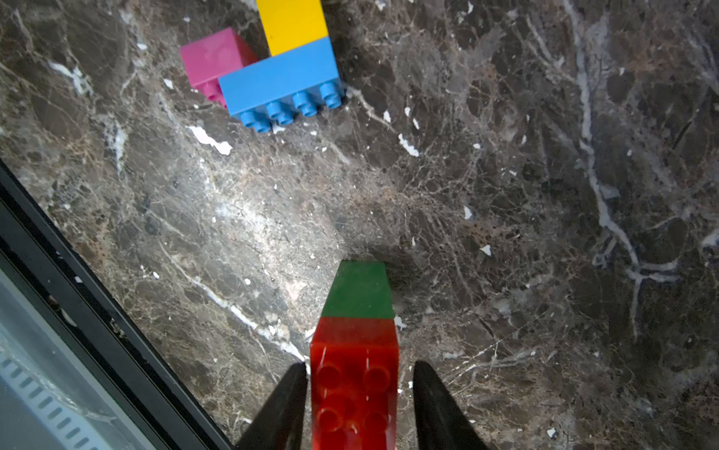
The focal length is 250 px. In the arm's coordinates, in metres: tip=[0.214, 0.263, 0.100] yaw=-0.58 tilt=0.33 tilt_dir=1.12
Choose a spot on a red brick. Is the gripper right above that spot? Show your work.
Red brick: at (354, 343)
Where the gripper would land: (357, 375)
Gap right in the picture ≈ -0.001 m
Gap up in the picture ≈ 0.014 m
Picture right, in the arm's axes = (cos(yaw), sin(yaw)) = (cos(-0.58), sin(-0.58)) = (0.836, -0.548)
Picture up, in the arm's axes = (-sin(yaw), cos(yaw)) = (0.548, 0.836)
Move = gap right × picture right + gap up × picture up = -0.001 × (0.836, -0.548) + 0.014 × (0.548, 0.836) = (0.007, 0.012) m
Goal = tip + move = (0.214, 0.263) + (0.007, 0.012) = (0.221, 0.275) m
Distance to move = √(0.007² + 0.012²) = 0.014 m
Lined up (within 0.02 m)? 0.014 < 0.02, so yes
